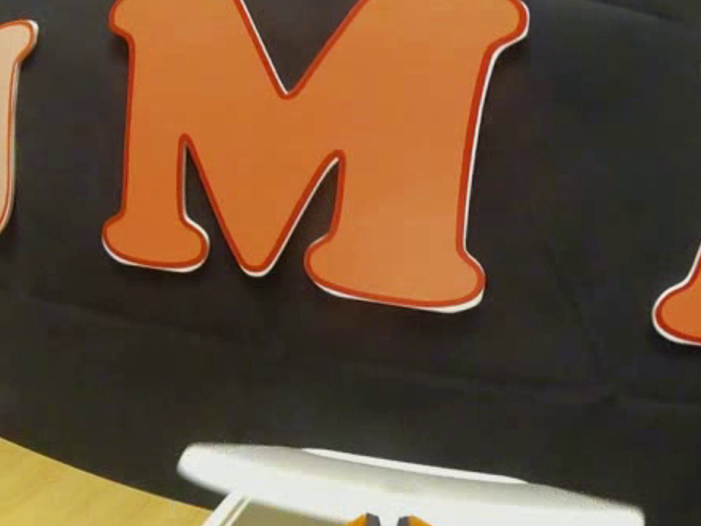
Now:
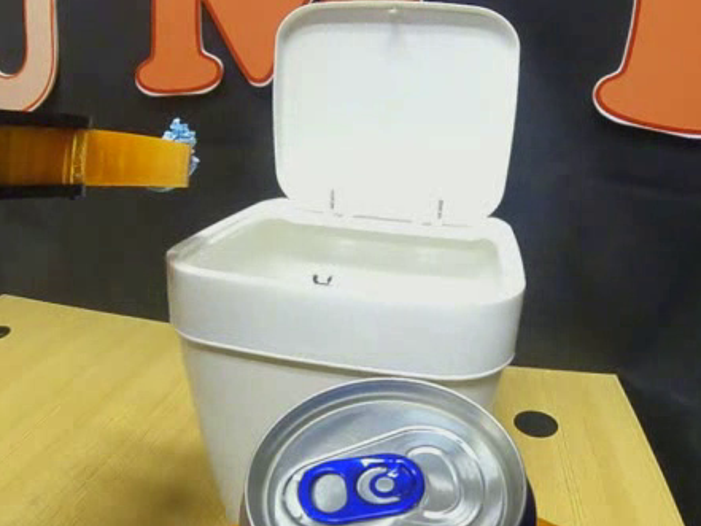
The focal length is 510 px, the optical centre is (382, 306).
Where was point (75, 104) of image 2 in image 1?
[33, 250]
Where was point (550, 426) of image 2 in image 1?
out of view
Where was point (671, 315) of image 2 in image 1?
[686, 512]
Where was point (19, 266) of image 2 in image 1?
out of view
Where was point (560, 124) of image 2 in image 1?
[608, 339]
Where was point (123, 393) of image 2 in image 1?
out of view
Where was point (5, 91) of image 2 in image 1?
out of view
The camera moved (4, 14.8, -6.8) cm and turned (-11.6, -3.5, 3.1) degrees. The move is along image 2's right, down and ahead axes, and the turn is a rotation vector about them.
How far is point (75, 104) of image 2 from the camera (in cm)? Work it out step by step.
Same point in image 1: (33, 250)
Lens distortion: too large to triangulate
Depth ≈ 52.1 cm
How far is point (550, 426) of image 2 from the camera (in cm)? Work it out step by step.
Same point in image 1: out of view, so can't triangulate
Depth ≈ 56.4 cm
